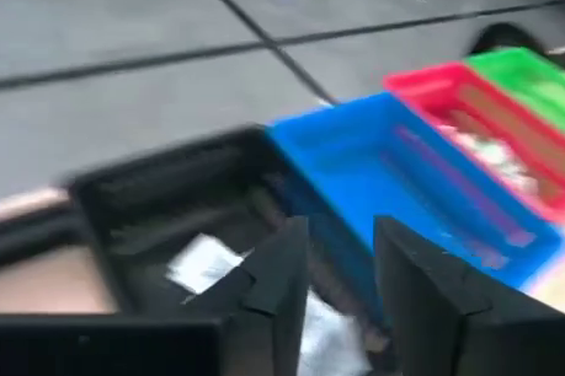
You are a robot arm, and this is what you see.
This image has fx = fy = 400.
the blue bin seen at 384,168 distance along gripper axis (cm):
19.5
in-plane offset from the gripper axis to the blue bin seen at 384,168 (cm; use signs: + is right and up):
[5.0, -5.2]
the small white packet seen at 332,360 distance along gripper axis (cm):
5.5
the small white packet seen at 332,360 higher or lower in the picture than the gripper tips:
lower
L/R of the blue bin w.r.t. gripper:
right
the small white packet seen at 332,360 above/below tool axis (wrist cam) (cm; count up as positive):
-10.1
